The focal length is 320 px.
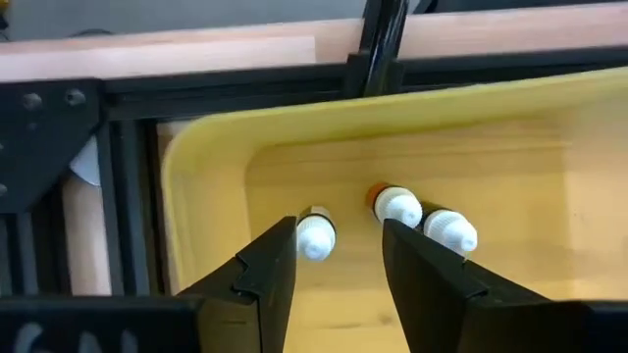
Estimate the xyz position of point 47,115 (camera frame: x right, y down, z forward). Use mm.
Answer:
(-122, -29, 143)

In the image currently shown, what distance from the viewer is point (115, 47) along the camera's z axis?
0.540 feet

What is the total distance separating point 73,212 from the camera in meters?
0.17

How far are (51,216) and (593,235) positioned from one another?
28.2cm

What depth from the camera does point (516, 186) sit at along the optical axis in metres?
0.16

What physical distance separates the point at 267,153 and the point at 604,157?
6.87 inches

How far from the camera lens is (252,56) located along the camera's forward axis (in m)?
0.16

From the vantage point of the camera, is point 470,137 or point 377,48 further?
point 470,137

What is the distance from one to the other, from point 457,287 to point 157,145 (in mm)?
151

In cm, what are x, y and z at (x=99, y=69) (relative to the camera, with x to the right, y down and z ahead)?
(-11.4, -5.8, 16.5)

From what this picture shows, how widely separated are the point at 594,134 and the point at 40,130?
269mm

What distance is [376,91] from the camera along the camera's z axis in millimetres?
135

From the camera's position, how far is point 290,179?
167mm

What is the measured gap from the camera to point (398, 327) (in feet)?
0.56

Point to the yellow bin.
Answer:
(492, 127)

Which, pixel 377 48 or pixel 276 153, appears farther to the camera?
pixel 276 153

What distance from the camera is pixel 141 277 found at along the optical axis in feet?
0.50
